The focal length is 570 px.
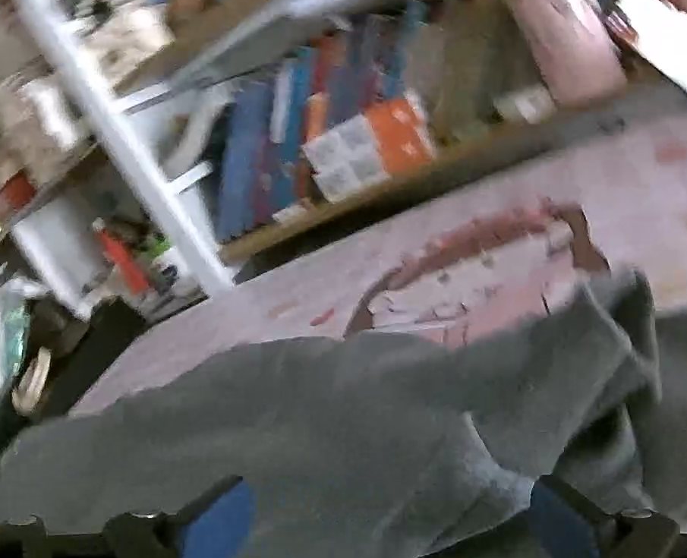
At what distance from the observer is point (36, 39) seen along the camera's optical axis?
2.953 ft

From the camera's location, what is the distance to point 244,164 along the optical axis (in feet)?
2.570

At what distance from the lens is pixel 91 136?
31.13 inches

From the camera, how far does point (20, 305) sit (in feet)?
2.543

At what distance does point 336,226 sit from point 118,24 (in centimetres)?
41.4

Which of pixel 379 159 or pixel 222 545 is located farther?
pixel 379 159

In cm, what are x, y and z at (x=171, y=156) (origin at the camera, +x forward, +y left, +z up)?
(75.9, 24.1, 17.4)

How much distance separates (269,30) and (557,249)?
571mm

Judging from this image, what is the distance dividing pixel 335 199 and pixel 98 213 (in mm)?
690

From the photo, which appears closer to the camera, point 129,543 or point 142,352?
point 129,543

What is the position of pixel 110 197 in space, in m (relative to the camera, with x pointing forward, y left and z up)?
(1.151, 0.503, 0.185)

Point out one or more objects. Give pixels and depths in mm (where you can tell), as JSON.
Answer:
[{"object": "pink cup", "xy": [567, 35], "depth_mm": 503}, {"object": "grey garment", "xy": [332, 422]}, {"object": "phone", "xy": [673, 35], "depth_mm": 475}]

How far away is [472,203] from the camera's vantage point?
1.807ft

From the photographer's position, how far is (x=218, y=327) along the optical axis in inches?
25.34

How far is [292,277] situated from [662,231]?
1.413 ft

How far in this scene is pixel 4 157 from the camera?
34.89 inches

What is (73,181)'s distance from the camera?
3.524 ft

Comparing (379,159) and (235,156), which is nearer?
(379,159)
